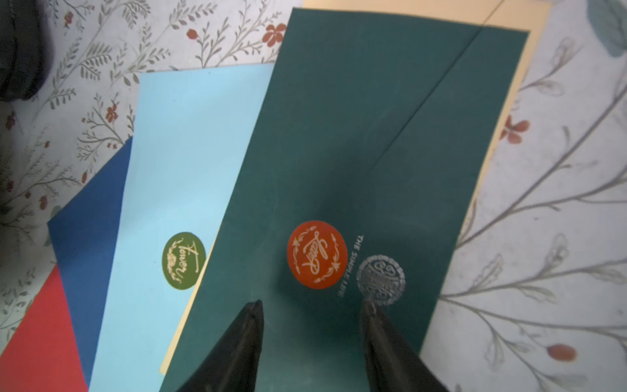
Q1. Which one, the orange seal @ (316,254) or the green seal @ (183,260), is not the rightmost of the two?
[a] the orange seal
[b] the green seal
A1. b

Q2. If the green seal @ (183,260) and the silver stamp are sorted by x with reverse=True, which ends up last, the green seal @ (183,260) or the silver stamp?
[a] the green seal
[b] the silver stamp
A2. a

